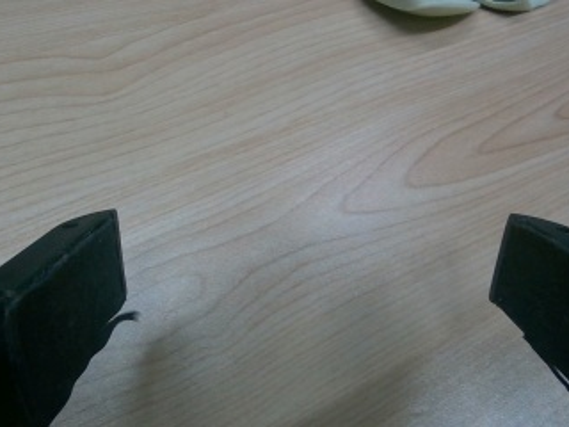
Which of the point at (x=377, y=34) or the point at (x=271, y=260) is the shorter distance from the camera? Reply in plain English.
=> The closer one is the point at (x=271, y=260).
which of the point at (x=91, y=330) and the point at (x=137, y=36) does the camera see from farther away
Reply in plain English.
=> The point at (x=137, y=36), by depth.
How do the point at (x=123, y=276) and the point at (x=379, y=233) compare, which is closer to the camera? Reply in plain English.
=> Pretty sure it's the point at (x=123, y=276).
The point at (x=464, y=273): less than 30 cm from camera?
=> yes
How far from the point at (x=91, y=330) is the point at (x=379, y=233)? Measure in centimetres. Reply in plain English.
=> Approximately 9.3 cm.
